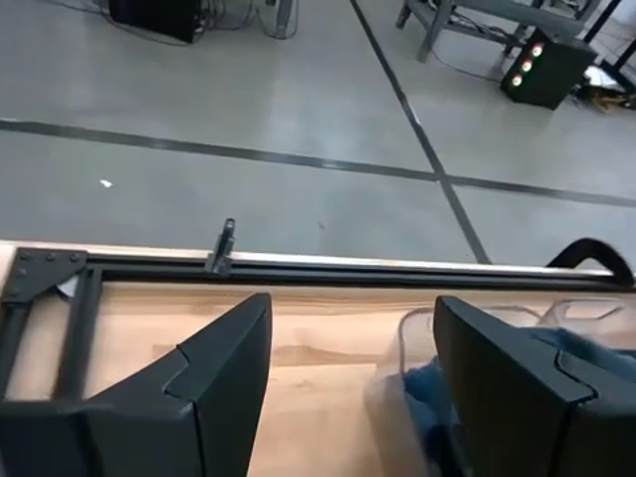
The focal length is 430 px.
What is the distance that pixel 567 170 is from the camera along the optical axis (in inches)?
120.65

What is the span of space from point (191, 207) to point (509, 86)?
3.10 metres

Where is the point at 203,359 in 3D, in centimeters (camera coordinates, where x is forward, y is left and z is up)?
(6.8, 1.8, -1.9)

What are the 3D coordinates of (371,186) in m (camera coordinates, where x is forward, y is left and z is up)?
(2.208, -0.276, 0.268)

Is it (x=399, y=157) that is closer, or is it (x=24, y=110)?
(x=24, y=110)

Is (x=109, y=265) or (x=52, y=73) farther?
(x=52, y=73)

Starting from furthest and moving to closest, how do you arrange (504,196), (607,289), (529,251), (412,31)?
(412,31), (504,196), (529,251), (607,289)

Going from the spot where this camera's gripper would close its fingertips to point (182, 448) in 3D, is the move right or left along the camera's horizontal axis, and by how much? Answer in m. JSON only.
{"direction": "left", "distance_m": 0.028}

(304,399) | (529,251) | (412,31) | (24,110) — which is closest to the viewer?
(304,399)

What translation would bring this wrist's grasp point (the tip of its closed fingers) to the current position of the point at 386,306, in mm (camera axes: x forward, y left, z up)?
(404, -70, -62)

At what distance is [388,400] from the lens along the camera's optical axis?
1.417ft

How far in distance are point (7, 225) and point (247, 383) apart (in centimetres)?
169.3

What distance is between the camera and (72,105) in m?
1.95

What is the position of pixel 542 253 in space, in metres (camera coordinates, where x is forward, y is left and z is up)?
(2.267, -1.199, -0.082)

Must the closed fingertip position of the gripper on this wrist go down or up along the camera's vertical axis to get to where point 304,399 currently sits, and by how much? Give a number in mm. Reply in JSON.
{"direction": "down", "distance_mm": 134}

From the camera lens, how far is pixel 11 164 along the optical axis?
1.61m

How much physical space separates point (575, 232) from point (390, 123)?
1.30m

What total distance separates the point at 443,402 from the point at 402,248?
5.244 feet

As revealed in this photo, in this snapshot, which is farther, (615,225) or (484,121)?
(484,121)

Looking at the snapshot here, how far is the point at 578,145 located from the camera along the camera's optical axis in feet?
11.20

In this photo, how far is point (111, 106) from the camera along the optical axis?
202.5 cm

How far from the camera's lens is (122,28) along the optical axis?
100.00 inches

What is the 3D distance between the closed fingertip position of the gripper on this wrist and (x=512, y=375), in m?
0.04

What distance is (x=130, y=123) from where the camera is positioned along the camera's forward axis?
198.1 cm

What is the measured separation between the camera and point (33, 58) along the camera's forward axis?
2.10 metres

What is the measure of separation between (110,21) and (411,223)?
212.3cm

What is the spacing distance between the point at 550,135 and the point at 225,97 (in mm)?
2551
